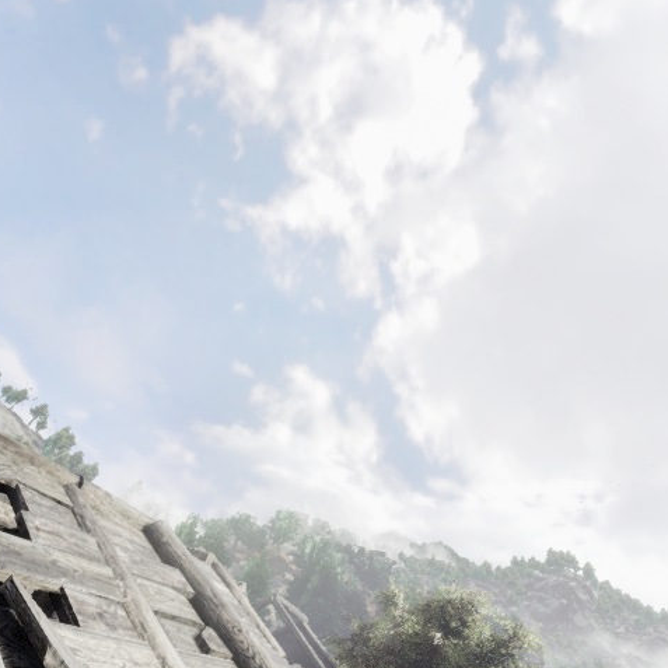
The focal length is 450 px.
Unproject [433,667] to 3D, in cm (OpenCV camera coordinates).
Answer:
(339, 1129, 1545)

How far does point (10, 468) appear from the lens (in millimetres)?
5949

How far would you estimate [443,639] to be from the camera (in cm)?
1541

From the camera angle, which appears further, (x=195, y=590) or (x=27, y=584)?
(x=195, y=590)

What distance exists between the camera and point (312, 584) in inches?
1739

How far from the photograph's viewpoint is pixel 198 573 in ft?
25.1

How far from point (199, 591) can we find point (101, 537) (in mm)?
2053

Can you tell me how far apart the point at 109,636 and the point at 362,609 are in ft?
203

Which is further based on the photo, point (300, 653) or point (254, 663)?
point (300, 653)

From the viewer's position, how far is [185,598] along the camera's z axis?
703 cm

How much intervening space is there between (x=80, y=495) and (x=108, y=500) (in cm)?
82

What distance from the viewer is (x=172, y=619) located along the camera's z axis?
20.4ft

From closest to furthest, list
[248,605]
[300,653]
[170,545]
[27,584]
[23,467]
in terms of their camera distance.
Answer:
[27,584], [23,467], [170,545], [248,605], [300,653]

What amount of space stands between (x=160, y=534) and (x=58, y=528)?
2887 millimetres

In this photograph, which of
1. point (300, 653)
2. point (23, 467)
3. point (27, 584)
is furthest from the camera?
point (300, 653)

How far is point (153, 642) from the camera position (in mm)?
5129

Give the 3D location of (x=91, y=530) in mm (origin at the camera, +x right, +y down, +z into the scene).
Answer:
(-3324, 2691, 6285)

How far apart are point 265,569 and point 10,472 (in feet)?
117

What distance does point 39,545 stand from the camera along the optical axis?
5031mm

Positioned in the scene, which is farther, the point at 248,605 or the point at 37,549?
the point at 248,605

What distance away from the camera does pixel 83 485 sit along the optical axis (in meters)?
7.07

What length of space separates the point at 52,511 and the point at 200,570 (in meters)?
2.88

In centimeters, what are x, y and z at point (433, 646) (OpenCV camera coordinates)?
(331, 1034, 1509)
